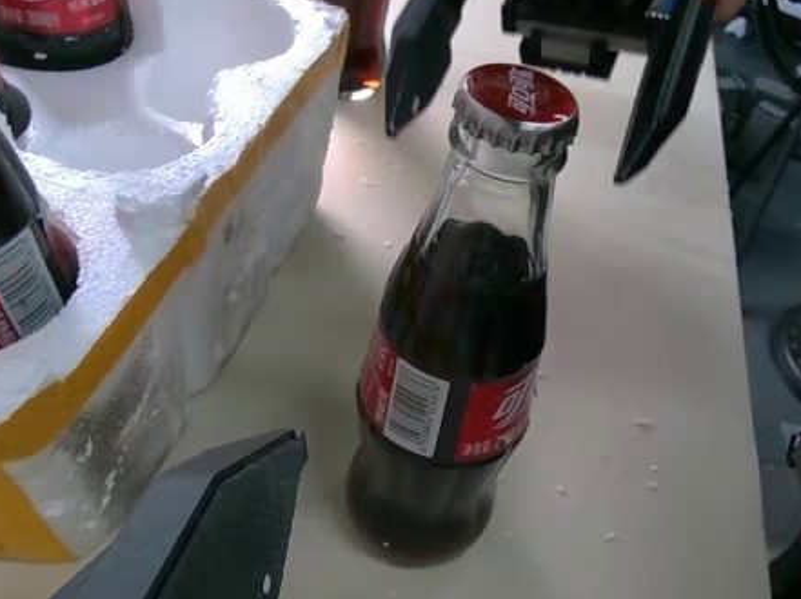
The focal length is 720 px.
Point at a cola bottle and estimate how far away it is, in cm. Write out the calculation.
Pixel: (456, 343)
Endpoints: (384, 294), (544, 338)
Size in pixels = sqrt((544 - 384)^2 + (338 - 294)^2) = 166 px
True size: about 4.4 cm
Depth = focal length * true size / size in pixels = 720 * 4.4 / 166 = 19.1 cm
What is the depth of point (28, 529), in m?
0.21
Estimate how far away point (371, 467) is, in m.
0.23
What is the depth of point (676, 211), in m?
0.45
